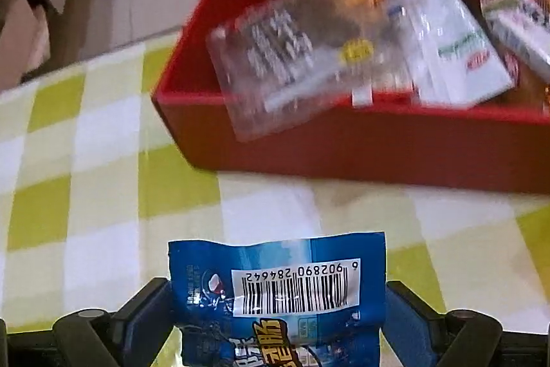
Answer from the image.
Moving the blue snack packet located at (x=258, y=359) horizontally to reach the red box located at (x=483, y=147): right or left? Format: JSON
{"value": "right"}
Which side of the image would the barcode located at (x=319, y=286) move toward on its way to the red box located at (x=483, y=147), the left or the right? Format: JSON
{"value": "right"}
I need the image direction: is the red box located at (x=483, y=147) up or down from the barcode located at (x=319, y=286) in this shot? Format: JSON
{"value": "up"}
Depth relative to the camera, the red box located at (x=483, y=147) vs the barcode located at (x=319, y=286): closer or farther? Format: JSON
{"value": "farther"}
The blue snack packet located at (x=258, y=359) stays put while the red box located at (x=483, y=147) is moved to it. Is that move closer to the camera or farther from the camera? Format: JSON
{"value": "closer"}
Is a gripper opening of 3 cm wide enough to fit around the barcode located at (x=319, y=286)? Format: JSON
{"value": true}
